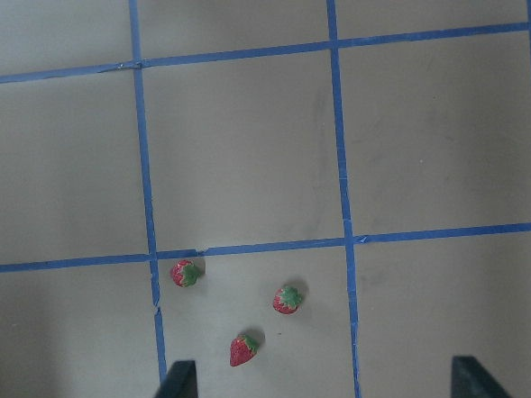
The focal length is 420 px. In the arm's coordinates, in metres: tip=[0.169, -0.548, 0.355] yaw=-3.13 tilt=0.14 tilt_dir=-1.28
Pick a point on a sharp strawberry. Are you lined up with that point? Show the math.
Sharp strawberry: at (185, 274)
Spot straight below the gripper: (314, 272)
Offset right in the image: about -0.153 m
Offset up in the image: about 0.003 m
Image right, in the arm's axes = (cos(yaw), sin(yaw)) = (cos(-3.13), sin(-3.13)) = (-1.000, -0.012)
Image up, in the arm's axes = (-sin(yaw), cos(yaw)) = (0.012, -1.000)
Move = offset right * image right + offset up * image up = -0.153 * (-1.000, -0.012) + 0.003 * (0.012, -1.000) = (0.153, -0.001) m
Target = tip + move = (0.169, -0.548) + (0.153, -0.001) = (0.322, -0.549) m
Length of the move = sqrt(0.153^2 + (-0.001)^2) = 0.153 m
Lined up (within 0.02 m)? 0.153 >= 0.02, so no
